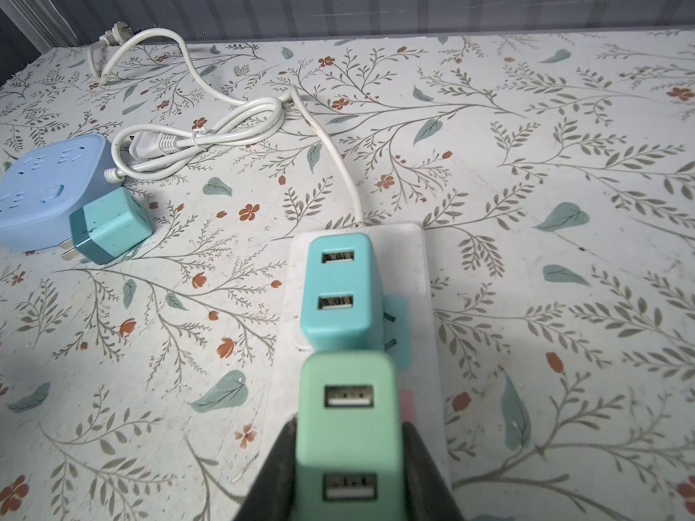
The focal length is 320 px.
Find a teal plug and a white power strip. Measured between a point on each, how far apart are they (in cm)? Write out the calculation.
Teal plug: at (111, 225), depth ≈ 23.1 cm
White power strip: at (397, 240), depth ≈ 17.3 cm
Offset across the image ≈ 19.9 cm
Depth offset = 23.1 - 17.3 = 5.8 cm
Straight-line distance = √(offset across the image² + depth offset²) = √(19.9² + 5.8²) = 20.7 cm
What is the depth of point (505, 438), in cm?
14.6
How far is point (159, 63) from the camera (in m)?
0.409
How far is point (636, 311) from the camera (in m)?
0.163
